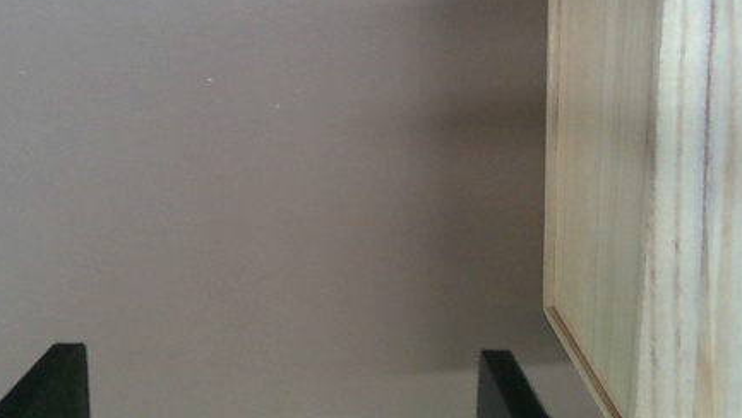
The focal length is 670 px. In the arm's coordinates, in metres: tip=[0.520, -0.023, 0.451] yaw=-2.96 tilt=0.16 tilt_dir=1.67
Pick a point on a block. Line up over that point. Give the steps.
Block: pixel (706, 146)
Spot straight below the gripper: (320, 81)
Gap right in the picture ≈ 0.240 m
Gap up in the picture ≈ -0.009 m
Picture right, in the arm's axes = (cos(yaw), sin(yaw)) = (cos(-2.96), sin(-2.96)) = (-0.984, -0.181)
Picture up, in the arm's axes = (-sin(yaw), cos(yaw)) = (0.181, -0.984)
Move = gap right · picture right + gap up · picture up = 0.240 · (-0.984, -0.181) + (-0.009) · (0.181, -0.984) = (-0.238, -0.035) m
Target = tip + move = (0.520, -0.023) + (-0.238, -0.035) = (0.282, -0.058) m
Distance to move = √((-0.238)² + (-0.035)²) = 0.241 m
Lined up already (within 0.02 m)? 0.241 ≥ 0.02, so no
